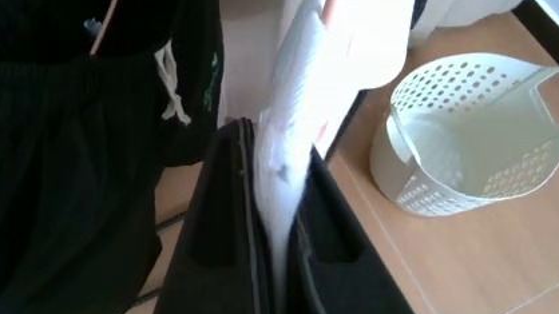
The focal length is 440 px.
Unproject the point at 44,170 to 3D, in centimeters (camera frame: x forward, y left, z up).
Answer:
(24.7, 14.1, -0.8)

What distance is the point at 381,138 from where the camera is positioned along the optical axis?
3.792ft

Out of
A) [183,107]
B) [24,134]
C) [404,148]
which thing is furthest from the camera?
[404,148]

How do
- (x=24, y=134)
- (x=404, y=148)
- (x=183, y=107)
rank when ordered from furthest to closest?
(x=404, y=148) → (x=183, y=107) → (x=24, y=134)

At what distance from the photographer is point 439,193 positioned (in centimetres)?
105.3

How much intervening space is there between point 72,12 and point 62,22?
0.041 feet

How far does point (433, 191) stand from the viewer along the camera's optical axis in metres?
1.06

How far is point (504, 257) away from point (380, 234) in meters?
0.34

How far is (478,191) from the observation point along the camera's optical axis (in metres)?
1.26

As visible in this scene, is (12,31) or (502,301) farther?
(502,301)

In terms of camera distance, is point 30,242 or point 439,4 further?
point 439,4

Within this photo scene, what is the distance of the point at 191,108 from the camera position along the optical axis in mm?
516

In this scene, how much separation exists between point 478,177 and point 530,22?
643mm

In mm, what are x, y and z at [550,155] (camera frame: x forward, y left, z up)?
(1063, -604, 4)

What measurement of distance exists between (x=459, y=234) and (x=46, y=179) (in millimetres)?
1251

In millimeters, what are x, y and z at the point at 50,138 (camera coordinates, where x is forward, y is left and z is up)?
(244, 136, 11)

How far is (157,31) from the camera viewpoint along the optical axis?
0.32 meters

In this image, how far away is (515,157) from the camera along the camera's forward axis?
46.59 inches

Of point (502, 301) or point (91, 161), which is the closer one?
point (91, 161)

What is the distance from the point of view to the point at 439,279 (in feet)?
4.10

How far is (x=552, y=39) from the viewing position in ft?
4.92

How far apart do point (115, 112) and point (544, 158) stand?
1.06m

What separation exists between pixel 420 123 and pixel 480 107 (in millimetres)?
162
